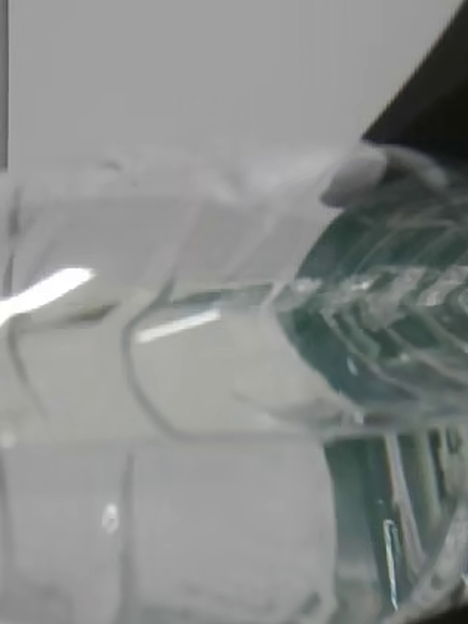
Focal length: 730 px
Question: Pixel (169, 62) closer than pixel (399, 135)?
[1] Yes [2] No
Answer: [2]

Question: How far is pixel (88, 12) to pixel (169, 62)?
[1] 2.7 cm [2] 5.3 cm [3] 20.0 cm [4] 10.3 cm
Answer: [2]

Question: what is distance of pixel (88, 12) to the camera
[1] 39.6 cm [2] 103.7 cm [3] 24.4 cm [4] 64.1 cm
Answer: [1]

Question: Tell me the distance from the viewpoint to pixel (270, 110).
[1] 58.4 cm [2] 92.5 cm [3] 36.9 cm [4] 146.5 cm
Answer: [3]

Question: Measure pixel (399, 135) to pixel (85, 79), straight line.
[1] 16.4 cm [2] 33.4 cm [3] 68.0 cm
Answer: [2]

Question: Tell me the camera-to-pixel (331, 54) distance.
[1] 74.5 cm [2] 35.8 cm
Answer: [2]

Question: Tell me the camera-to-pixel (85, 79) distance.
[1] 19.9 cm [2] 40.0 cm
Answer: [2]

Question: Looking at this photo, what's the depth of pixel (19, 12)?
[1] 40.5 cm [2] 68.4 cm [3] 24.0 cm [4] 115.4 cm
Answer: [1]

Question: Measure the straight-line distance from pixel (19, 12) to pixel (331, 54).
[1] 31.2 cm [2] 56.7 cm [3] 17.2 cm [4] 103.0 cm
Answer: [3]

